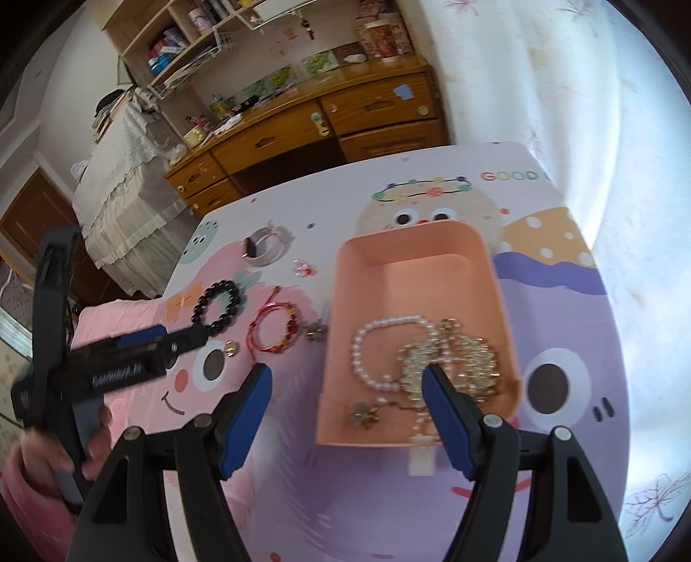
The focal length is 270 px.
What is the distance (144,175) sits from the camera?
92.2 centimetres

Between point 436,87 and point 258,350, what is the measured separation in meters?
0.805

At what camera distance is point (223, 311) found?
1.097 feet

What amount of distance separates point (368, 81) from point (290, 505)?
89.9 cm

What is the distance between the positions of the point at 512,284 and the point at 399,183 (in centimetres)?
21.0

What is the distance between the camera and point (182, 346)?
16.7 centimetres

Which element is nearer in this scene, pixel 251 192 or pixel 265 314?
pixel 265 314

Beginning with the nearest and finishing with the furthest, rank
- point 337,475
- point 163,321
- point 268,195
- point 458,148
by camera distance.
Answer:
1. point 337,475
2. point 458,148
3. point 163,321
4. point 268,195

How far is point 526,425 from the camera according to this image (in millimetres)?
147

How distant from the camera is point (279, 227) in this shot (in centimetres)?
38.3

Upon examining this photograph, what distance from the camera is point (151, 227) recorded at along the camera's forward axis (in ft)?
3.623

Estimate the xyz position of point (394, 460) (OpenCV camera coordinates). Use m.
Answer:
(0.037, 0.125, 0.173)

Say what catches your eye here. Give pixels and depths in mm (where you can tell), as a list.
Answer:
- pearl bracelet (367, 346)
- peach box (415, 277): 249 mm
- cartoon-print table (562, 311): 175 mm

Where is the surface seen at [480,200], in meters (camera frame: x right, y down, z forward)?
(0.160, -0.116, 0.271)

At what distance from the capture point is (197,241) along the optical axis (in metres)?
0.488

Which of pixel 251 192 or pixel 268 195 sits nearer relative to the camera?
pixel 268 195

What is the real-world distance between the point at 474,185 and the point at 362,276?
191mm

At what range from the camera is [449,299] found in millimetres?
224
